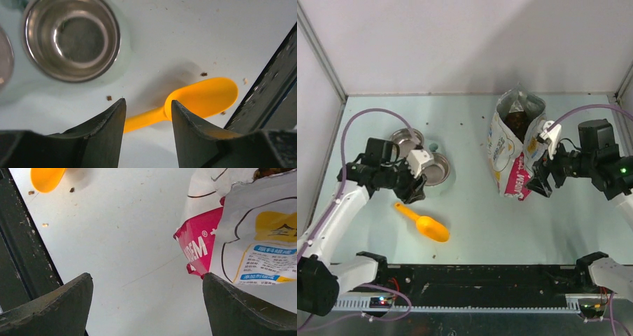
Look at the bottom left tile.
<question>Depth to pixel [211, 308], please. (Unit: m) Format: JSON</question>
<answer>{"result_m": 0.129}</answer>
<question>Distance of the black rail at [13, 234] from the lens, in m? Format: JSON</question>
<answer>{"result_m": 0.435}</answer>
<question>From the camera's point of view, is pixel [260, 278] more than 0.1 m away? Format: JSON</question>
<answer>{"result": true}</answer>
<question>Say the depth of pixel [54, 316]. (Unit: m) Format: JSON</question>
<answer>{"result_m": 0.090}</answer>
